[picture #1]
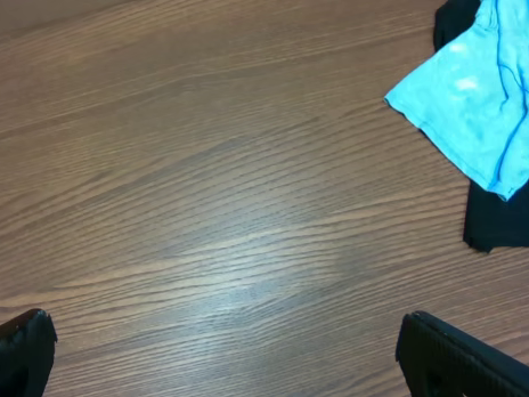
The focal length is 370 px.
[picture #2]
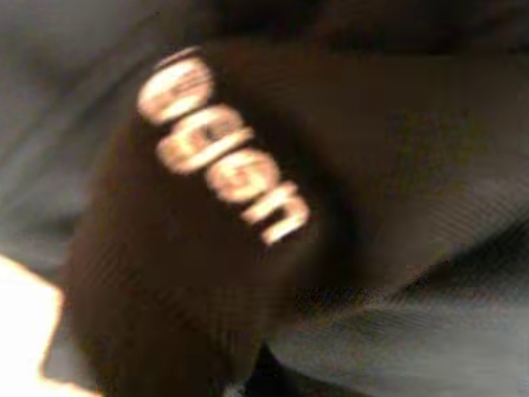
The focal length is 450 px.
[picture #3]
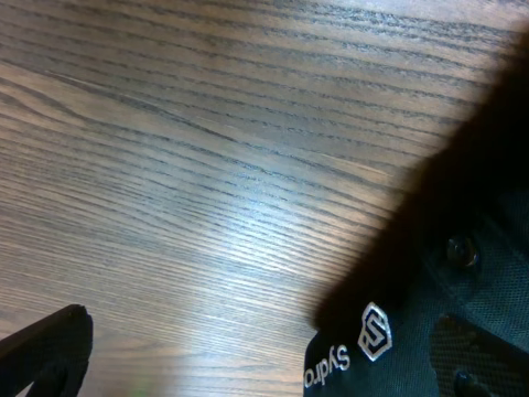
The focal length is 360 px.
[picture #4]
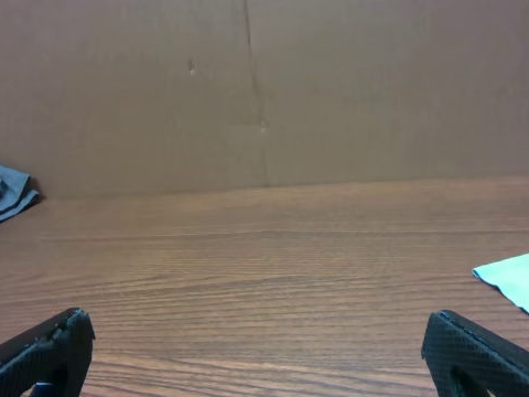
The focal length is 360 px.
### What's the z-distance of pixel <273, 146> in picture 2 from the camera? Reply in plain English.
Relative to the camera, pixel <273, 146> in picture 2 sits at a depth of 9.9 centimetres.

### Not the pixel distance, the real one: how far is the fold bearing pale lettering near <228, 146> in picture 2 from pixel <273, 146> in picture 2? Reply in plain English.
A straight line from the fold bearing pale lettering near <228, 146> in picture 2 to pixel <273, 146> in picture 2 would be 1.0 centimetres long.

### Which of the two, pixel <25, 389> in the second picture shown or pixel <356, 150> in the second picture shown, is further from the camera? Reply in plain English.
Comparing pixel <25, 389> in the second picture shown with pixel <356, 150> in the second picture shown, the object at greater depth is pixel <25, 389> in the second picture shown.

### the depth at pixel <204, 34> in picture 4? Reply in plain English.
Pixel <204, 34> in picture 4 appears at a camera distance of 54.1 centimetres.

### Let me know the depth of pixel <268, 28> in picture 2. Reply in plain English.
As far as I can tell, pixel <268, 28> in picture 2 is 10.2 centimetres from the camera.

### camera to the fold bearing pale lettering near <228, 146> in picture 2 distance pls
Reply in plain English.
The fold bearing pale lettering near <228, 146> in picture 2 lies at roughly 9.7 centimetres from the camera.

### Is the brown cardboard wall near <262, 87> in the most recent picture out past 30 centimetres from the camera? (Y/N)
Y

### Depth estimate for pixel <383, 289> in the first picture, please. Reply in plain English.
The distance from the camera to pixel <383, 289> in the first picture comes out to 39.8 centimetres.

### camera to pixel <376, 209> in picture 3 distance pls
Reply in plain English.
The z-distance from the camera to pixel <376, 209> in picture 3 is 16.6 centimetres.

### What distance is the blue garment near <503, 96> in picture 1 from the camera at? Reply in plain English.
Along the camera's viewing axis, the blue garment near <503, 96> in picture 1 is 46.5 centimetres out.

